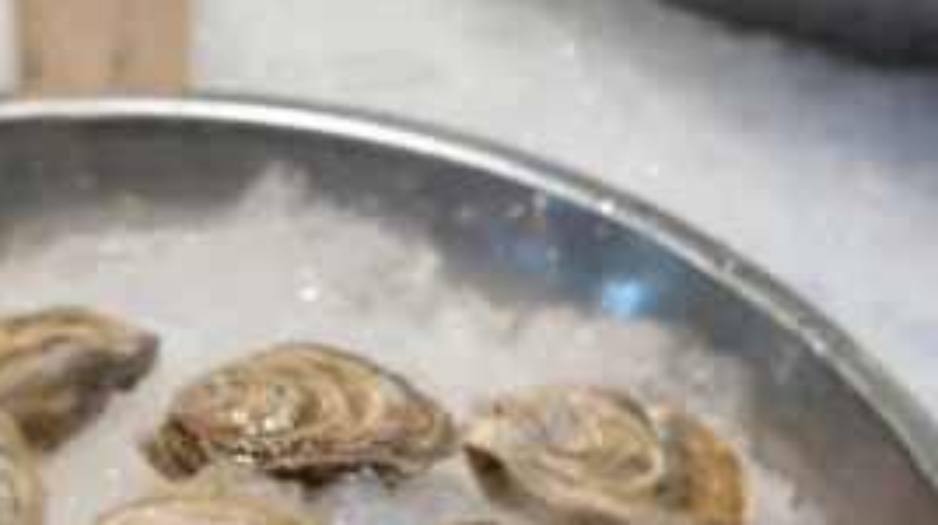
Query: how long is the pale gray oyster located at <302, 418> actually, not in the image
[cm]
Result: 8.1 centimeters
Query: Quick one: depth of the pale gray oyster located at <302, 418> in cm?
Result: 78.0 centimeters
